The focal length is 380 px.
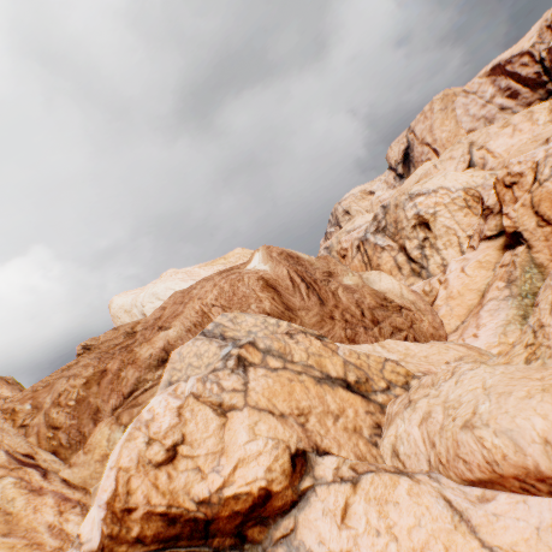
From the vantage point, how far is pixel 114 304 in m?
36.2

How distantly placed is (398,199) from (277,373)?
1527 inches

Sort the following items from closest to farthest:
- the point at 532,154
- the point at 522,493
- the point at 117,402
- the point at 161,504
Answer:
the point at 522,493
the point at 161,504
the point at 117,402
the point at 532,154

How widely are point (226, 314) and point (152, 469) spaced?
703 centimetres

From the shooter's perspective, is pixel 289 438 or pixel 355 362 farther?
pixel 355 362

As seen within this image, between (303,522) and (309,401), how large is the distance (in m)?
3.36

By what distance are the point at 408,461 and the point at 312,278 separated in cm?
1191

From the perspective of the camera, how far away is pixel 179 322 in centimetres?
1751

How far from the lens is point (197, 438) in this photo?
382 inches

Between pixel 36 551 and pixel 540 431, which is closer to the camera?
pixel 540 431

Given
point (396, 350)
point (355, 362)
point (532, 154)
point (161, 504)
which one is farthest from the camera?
point (532, 154)

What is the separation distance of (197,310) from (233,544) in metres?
10.4

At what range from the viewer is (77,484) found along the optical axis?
42.9ft

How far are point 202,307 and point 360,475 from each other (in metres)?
11.0

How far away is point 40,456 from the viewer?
14.9 m

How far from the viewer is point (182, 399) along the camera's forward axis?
1098cm

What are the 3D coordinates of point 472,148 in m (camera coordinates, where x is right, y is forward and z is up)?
(29.35, 55.96, 18.82)

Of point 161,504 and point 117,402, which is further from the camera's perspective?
point 117,402

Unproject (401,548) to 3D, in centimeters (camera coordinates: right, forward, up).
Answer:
(256, 727, -557)

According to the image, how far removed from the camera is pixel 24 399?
56.8 ft

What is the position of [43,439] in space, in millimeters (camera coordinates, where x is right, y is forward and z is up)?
(-9000, 15663, -6477)

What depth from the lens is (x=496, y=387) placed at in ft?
28.0

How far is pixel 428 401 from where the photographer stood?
10184mm
